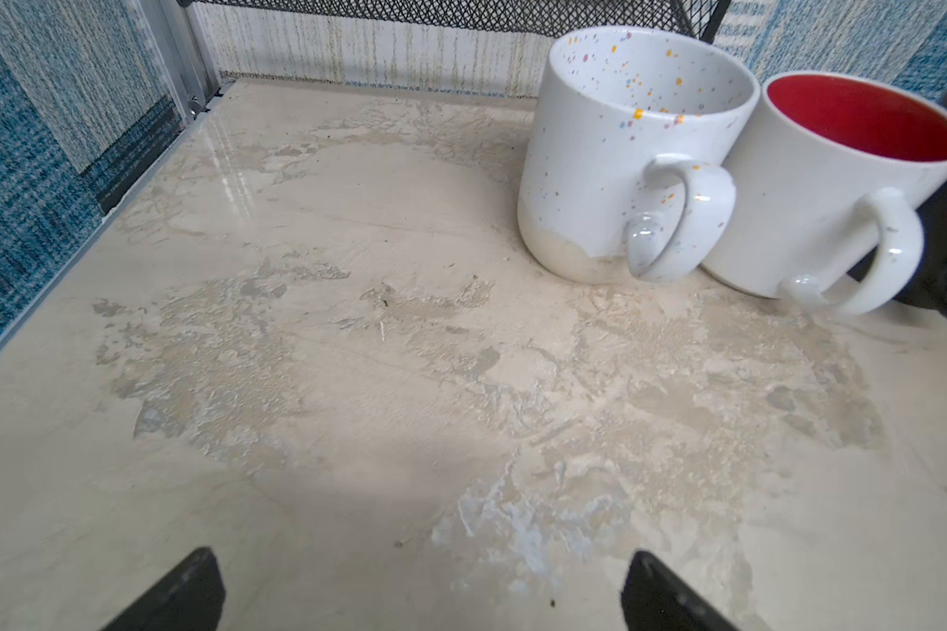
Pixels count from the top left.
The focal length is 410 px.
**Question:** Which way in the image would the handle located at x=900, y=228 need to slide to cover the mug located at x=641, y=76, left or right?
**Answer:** left

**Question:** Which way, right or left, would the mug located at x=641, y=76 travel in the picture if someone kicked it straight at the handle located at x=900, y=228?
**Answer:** right

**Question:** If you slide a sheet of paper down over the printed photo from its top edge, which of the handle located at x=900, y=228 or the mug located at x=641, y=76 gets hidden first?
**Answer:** the mug

